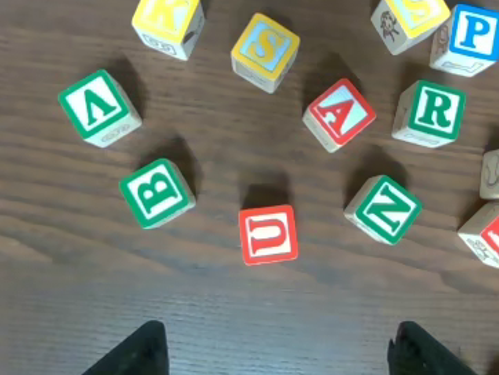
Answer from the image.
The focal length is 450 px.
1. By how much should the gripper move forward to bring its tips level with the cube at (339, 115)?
Around 17 centimetres
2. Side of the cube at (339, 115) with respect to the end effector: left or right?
Right
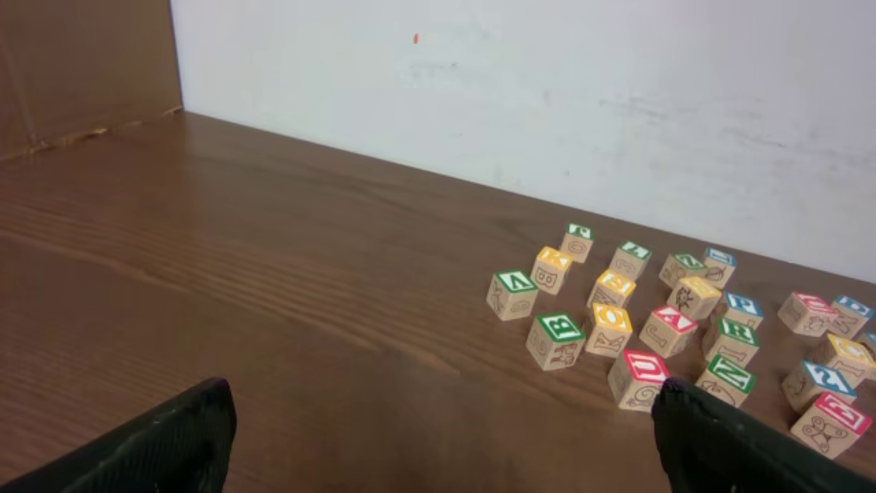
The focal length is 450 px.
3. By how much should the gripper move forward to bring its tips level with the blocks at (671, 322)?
Around 23 centimetres
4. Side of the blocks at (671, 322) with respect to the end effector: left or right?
Right
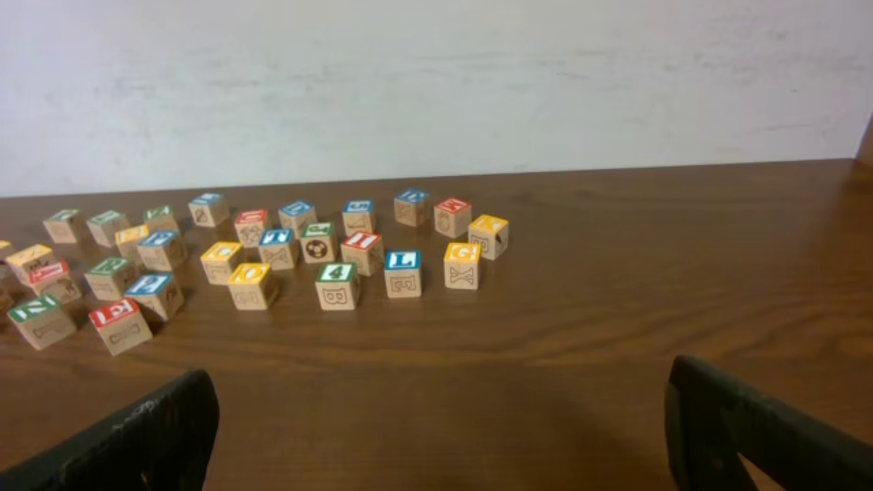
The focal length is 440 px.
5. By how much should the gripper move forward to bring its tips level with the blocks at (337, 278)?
Around 26 centimetres
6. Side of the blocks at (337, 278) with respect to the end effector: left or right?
Left
